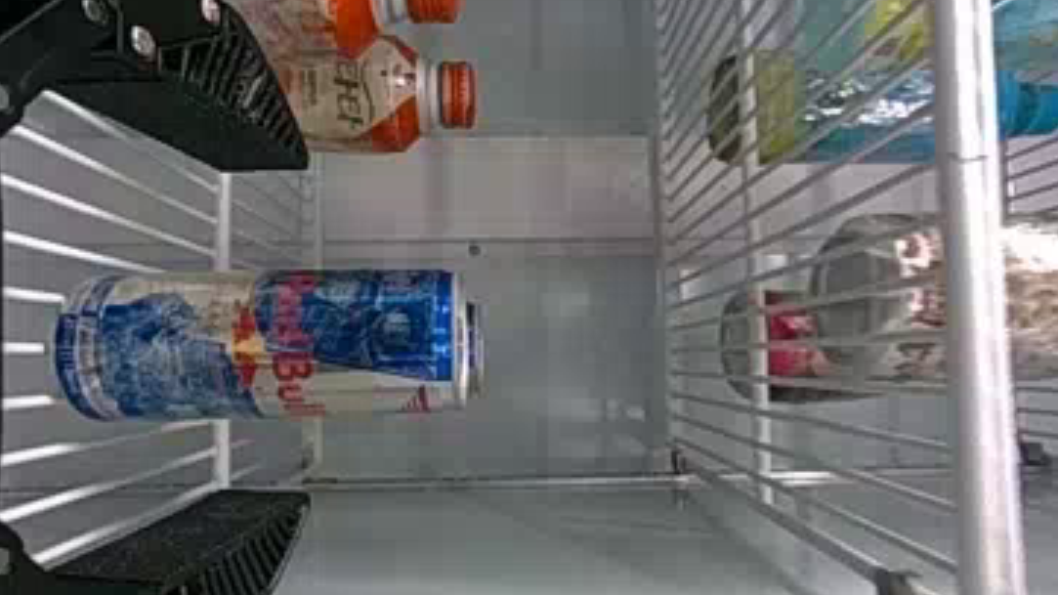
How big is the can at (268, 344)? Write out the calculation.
Actual size ≈ 14.0 cm
Edge pixels: (54, 349), (467, 340)
Size in pixels = √((467 - 54)² + (349 - 340)²) = 413 px
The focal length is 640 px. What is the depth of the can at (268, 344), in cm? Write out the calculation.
Depth = focal length · actual size / size in pixels = 640 · 14.0 / 413 = 21.7 cm
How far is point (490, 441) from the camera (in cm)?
49.9
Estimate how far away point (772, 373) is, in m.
0.340
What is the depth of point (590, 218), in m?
0.507
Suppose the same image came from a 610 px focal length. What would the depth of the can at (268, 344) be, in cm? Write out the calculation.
Depth = focal length · actual size / size in pixels = 610 · 14.0 / 413 = 20.7 cm
